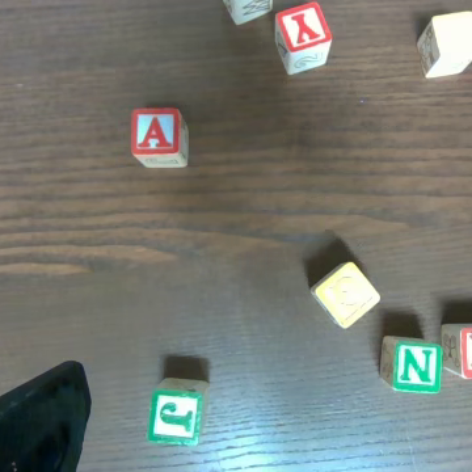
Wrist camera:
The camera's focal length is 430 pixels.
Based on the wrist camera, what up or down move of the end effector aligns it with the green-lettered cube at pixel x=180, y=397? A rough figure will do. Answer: Down 5 in
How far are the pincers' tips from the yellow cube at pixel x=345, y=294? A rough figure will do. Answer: 7 in
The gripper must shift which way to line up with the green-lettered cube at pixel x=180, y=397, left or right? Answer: Left
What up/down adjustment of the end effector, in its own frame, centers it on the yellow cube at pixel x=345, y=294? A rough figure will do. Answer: Down 3 in
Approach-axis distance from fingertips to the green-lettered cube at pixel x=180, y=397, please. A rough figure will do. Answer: 4 in
